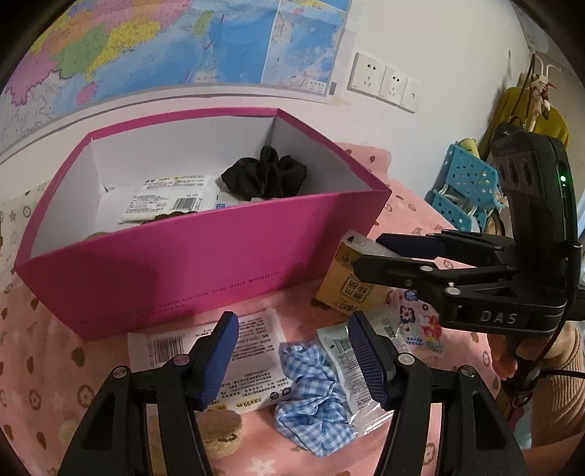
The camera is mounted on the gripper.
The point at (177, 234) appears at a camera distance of 107 millimeters.
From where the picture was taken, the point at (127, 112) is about 204 millimeters away.
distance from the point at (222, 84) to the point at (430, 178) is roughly 796 millimeters
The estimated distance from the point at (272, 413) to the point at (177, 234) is 134 millimeters.
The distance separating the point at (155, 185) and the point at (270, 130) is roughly 194 millimeters.
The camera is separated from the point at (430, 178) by 720 millimeters.
